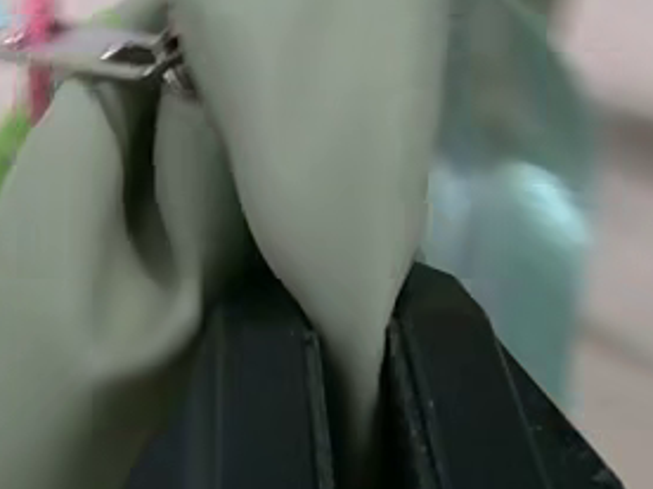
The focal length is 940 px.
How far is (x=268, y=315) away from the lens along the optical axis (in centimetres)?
7.3

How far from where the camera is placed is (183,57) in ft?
0.32

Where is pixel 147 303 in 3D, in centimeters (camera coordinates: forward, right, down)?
(9.0, -1.7, 0.6)

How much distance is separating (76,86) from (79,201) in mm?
16

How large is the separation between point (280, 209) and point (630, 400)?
224 mm

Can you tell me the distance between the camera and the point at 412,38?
89 millimetres

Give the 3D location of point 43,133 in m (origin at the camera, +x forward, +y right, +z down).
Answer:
(0.102, -0.032, -0.013)

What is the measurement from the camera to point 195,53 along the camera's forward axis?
9.1 cm

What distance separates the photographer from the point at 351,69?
0.284ft

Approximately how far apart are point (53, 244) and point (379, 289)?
0.04 meters

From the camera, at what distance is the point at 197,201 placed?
0.09 meters

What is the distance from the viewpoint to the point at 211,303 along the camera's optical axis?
8.4 cm

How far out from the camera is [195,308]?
85 millimetres

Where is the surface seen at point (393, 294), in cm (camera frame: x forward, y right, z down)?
(7.5, 0.5, 0.4)

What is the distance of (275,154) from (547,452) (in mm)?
34

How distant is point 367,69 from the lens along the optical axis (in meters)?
0.09
